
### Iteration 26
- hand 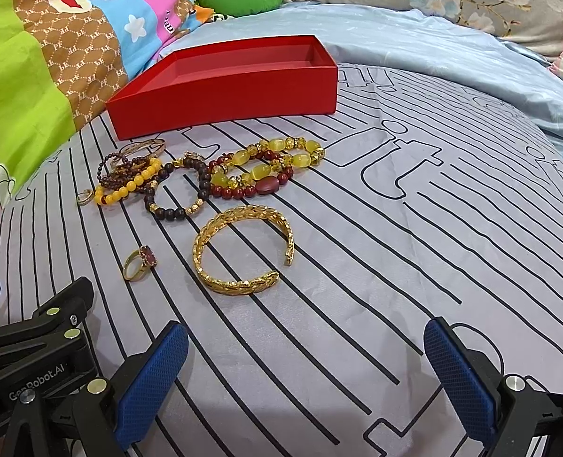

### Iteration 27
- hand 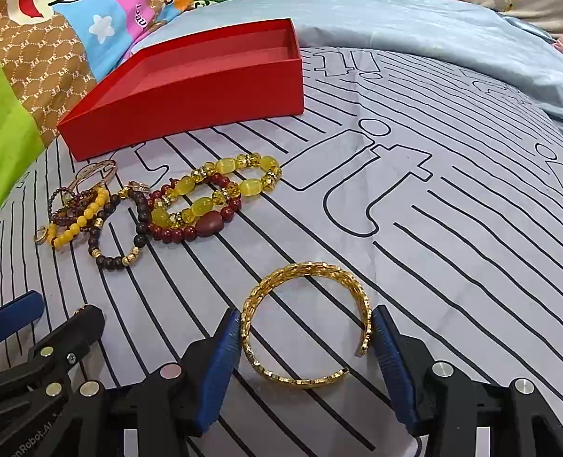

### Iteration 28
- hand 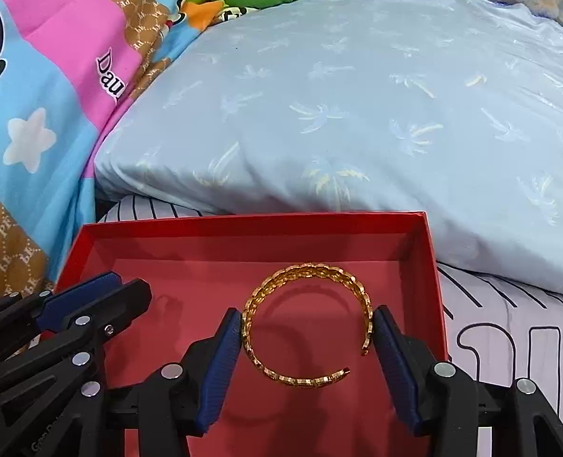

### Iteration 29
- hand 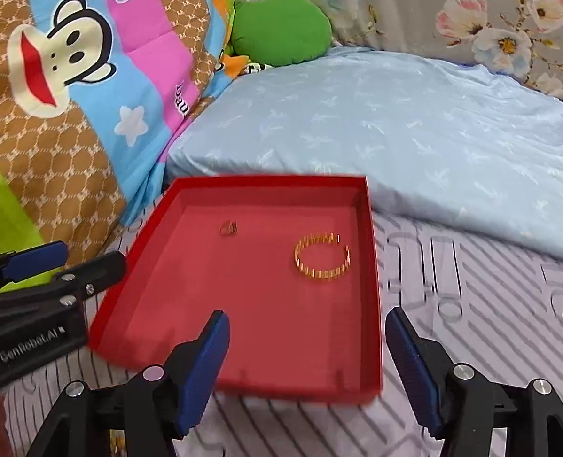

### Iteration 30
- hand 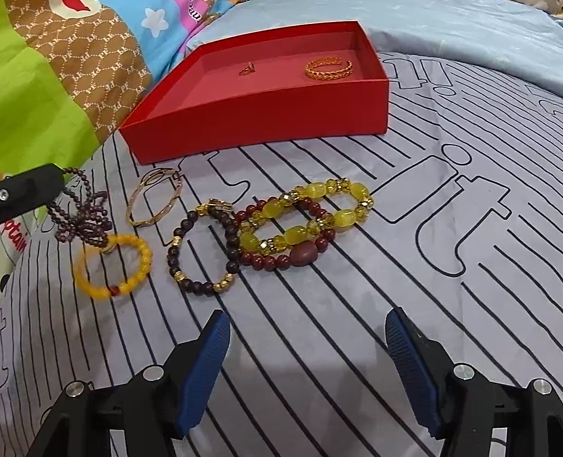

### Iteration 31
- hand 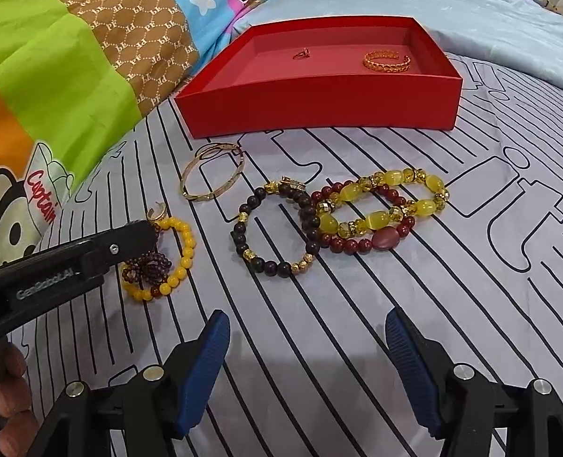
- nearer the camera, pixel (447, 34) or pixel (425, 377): pixel (425, 377)
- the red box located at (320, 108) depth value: 8.6 in
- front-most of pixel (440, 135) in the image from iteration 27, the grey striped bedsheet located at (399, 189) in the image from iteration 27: the grey striped bedsheet located at (399, 189) in the image from iteration 27
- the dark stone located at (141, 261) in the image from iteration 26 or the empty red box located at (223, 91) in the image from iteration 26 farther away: the empty red box
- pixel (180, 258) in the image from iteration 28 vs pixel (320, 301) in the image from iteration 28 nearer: pixel (320, 301) in the image from iteration 28
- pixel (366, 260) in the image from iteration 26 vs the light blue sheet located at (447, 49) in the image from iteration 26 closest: pixel (366, 260) in the image from iteration 26
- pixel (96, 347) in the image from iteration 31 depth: 6.3 in
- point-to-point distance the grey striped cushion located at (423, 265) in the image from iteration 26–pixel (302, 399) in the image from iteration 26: 3.8 in
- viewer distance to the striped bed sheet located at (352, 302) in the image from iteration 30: 5.8 in
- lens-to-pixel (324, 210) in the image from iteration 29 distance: 14.0 in
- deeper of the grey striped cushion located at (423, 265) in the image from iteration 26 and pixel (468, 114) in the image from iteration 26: pixel (468, 114) in the image from iteration 26
